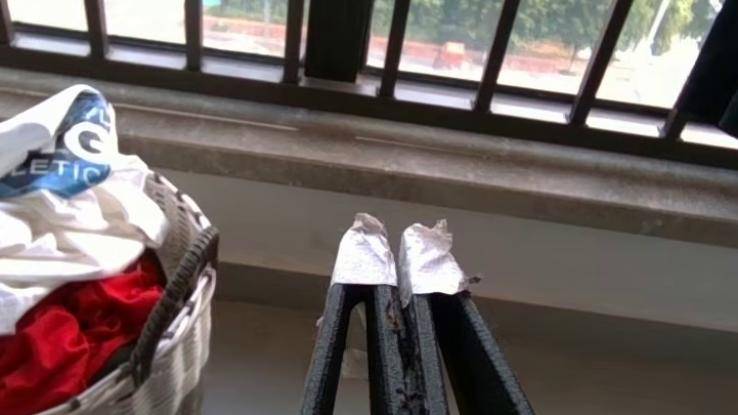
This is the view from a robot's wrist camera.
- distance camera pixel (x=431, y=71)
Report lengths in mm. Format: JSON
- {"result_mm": 969}
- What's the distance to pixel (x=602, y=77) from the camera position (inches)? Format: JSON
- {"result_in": 37.0}
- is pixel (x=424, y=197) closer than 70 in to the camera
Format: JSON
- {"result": true}
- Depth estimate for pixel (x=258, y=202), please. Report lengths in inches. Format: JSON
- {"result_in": 36.0}
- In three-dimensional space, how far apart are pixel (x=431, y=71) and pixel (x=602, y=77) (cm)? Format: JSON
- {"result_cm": 23.1}
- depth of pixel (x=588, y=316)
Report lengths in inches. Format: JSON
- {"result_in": 39.2}
